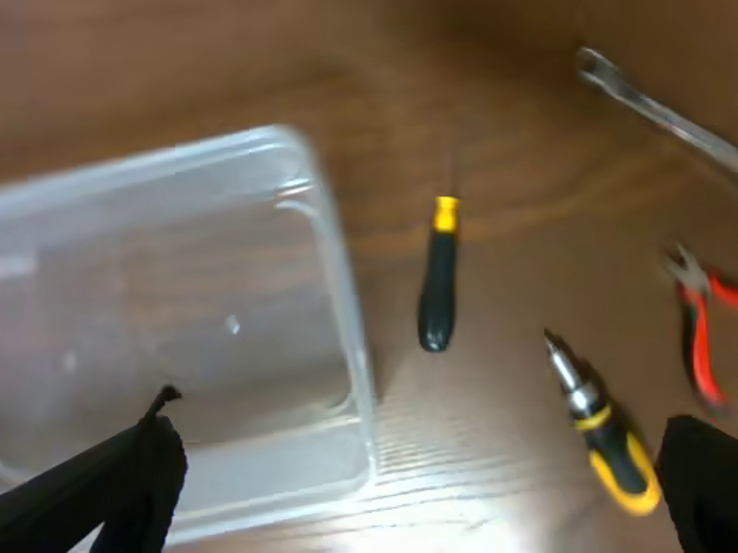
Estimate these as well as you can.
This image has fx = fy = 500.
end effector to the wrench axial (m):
0.258
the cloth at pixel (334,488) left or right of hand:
cloth not visible
